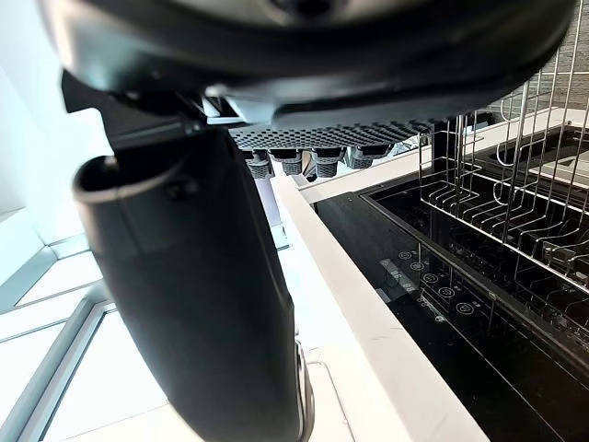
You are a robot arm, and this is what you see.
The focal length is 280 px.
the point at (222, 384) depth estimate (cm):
6.2
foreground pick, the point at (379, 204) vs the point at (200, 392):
point at (200, 392)
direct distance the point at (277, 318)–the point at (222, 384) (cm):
1.8
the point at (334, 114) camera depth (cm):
5.8
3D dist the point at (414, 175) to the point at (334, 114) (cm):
64.4
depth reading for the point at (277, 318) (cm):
6.8
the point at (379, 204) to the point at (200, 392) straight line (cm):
52.3
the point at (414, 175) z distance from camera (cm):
64.0
